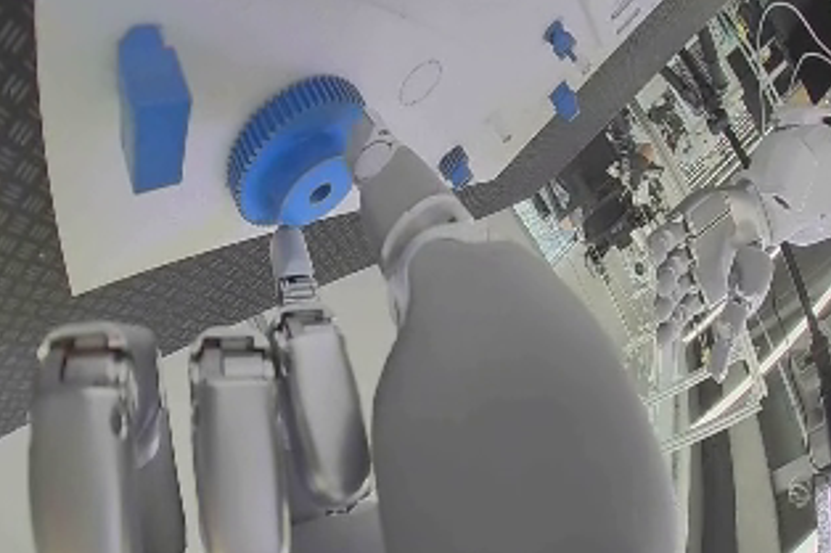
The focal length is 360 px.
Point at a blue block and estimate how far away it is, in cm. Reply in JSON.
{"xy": [152, 101], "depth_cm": 5.6}
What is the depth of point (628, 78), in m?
0.387
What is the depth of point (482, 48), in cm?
15.7
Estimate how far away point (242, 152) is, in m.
0.109
